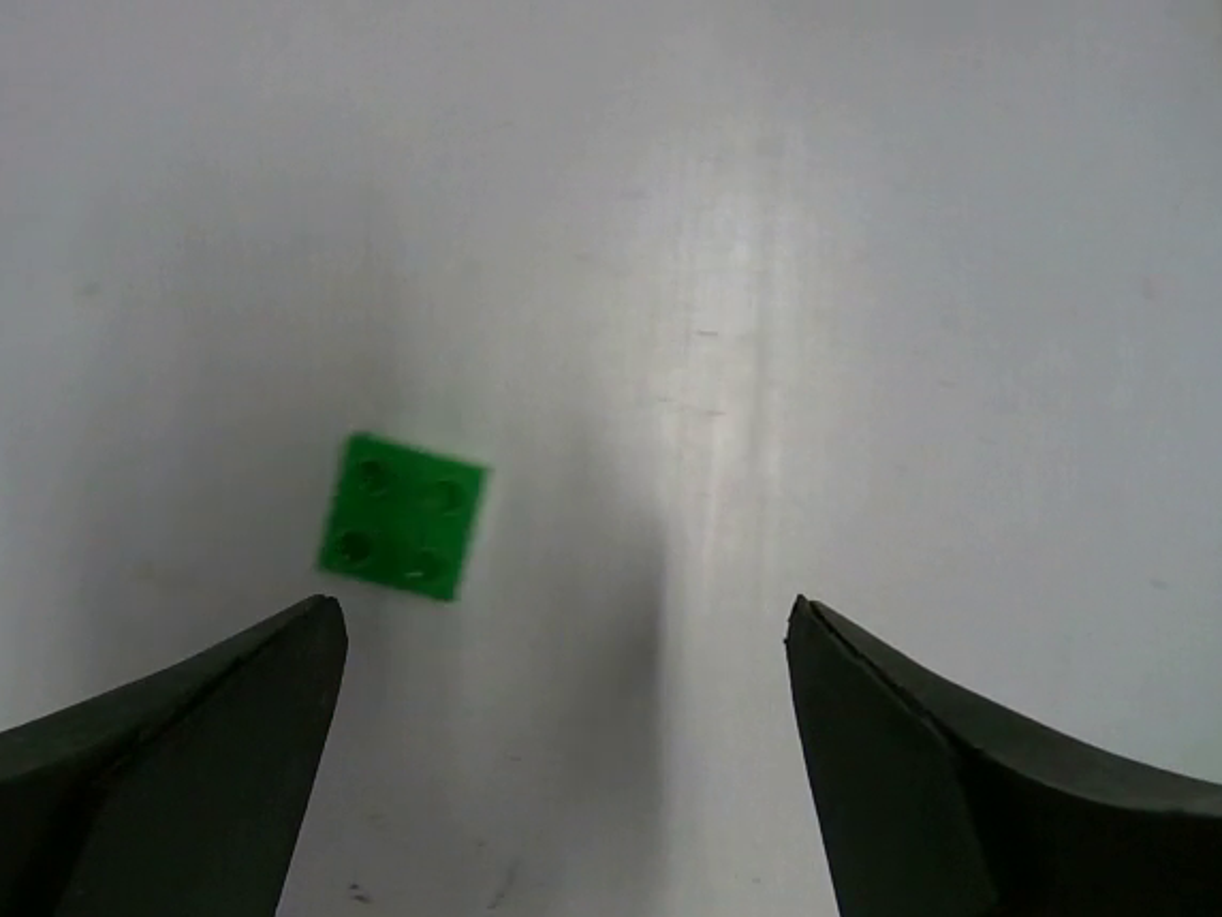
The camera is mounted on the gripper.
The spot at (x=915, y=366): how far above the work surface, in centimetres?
Approx. 0.0 centimeters
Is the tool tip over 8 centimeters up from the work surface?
No
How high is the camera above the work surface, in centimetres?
Approx. 20.4 centimeters
